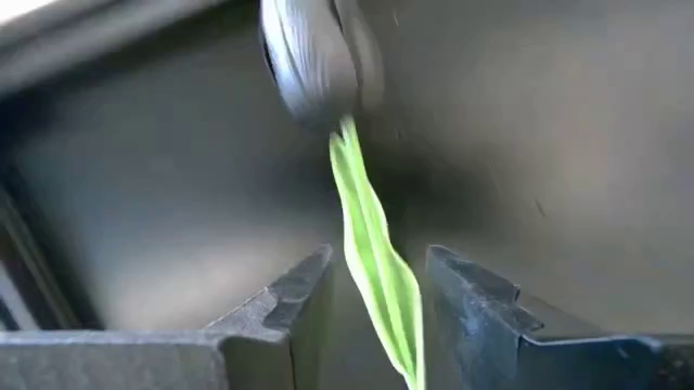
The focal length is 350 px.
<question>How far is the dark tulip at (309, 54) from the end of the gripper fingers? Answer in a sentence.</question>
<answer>The dark tulip at (309, 54) is located 2.5in from the end effector's fingertips.</answer>
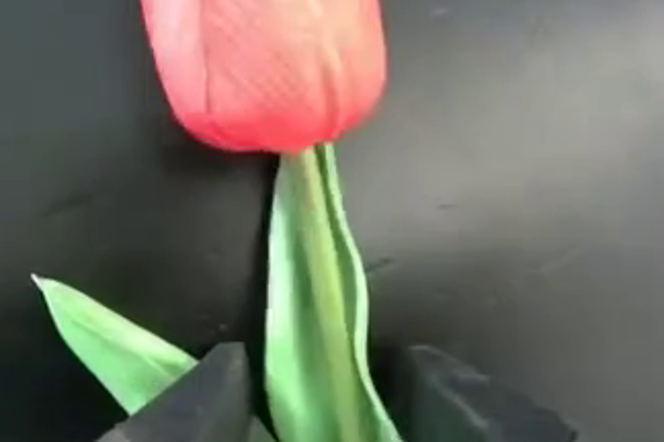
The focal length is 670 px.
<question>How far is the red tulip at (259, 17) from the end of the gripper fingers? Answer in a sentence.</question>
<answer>The red tulip at (259, 17) is located 2.3in from the end effector's fingertips.</answer>
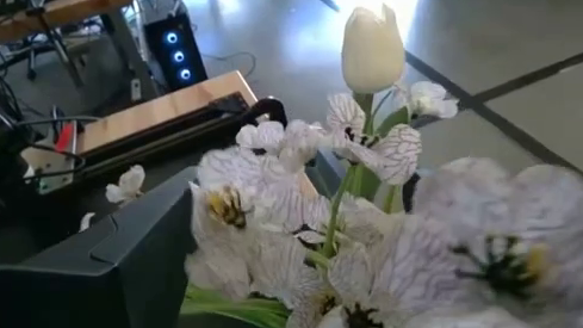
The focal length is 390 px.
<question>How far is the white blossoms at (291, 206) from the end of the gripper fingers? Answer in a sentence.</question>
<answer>The white blossoms at (291, 206) is located 0.3in from the end effector's fingertips.</answer>
